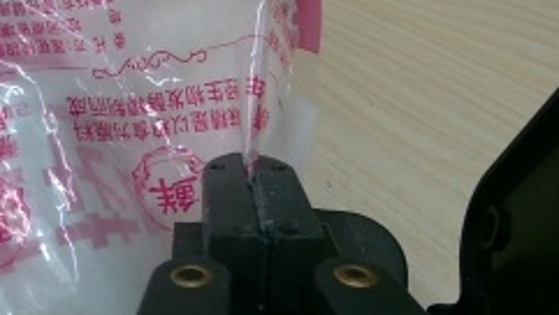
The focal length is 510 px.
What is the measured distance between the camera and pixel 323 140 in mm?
272

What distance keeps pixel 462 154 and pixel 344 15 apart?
121 mm

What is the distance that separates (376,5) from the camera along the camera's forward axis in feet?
1.083

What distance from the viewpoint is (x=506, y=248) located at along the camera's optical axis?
111 millimetres

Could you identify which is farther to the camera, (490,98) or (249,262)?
(490,98)

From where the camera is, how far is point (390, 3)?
12.98 inches

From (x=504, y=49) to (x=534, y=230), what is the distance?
8.62 inches

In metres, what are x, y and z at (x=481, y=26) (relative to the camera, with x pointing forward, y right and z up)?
(0.310, 0.113, 0.075)

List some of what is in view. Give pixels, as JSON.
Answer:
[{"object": "bag", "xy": [33, 119]}]

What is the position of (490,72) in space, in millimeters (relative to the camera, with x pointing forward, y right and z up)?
(288, 110, 45)

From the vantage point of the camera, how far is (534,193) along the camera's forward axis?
106 millimetres

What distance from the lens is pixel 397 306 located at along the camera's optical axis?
6.9cm

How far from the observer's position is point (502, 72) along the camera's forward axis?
287mm

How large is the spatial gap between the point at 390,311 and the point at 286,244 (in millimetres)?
20

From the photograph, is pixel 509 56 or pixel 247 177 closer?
pixel 247 177

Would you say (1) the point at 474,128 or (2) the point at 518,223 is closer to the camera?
(2) the point at 518,223

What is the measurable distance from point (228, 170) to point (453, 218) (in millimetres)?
154

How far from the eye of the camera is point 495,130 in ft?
0.871
